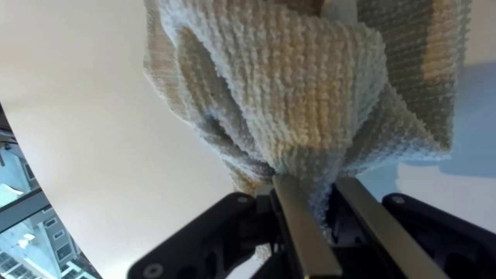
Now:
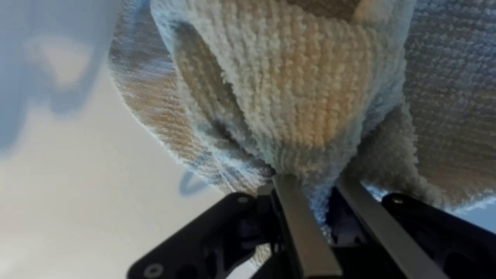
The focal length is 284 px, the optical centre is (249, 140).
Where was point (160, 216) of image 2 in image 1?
[134, 70]
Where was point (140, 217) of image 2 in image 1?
[118, 67]
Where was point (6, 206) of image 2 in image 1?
[2, 27]
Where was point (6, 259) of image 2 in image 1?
[3, 78]
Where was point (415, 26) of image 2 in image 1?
out of view
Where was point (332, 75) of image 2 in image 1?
moved
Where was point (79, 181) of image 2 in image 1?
[67, 18]
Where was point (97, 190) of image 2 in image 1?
[83, 31]
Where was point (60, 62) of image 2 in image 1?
out of view
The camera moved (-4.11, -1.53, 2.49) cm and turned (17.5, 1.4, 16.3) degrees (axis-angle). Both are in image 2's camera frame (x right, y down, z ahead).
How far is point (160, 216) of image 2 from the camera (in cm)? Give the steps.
Same point in image 1: (134, 70)
Lens distortion: small
Without the rotation = (134, 70) rotated by (-17.5, -1.4, -16.3) degrees = (124, 193)
Shift in x = 124 − 160 = -36 px
Pixels from centre = 124 − 249 = -125 px
Depth = (focal length × move right − pixels from centre × move ahead) ÷ shift = (284 × (-4.11) − (-125) × 2.49) ÷ (-36) = (-1167.24 − (-311.25)) ÷ (-36) = -855.99 ÷ (-36) = 23.8 cm
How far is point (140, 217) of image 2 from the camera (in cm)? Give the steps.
Same point in image 1: (118, 67)
Lens distortion: small
Without the rotation = (118, 67) rotated by (-17.5, -1.4, -16.3) degrees = (108, 194)
Shift in x = 108 − 140 = -32 px
Pixels from centre = 108 − 249 = -141 px
Depth = (focal length × move right − pixels from centre × move ahead) ÷ shift = (284 × (-4.11) − (-141) × 2.49) ÷ (-32) = (-1167.24 − (-351.09)) ÷ (-32) = -816.15 ÷ (-32) = 25.5 cm
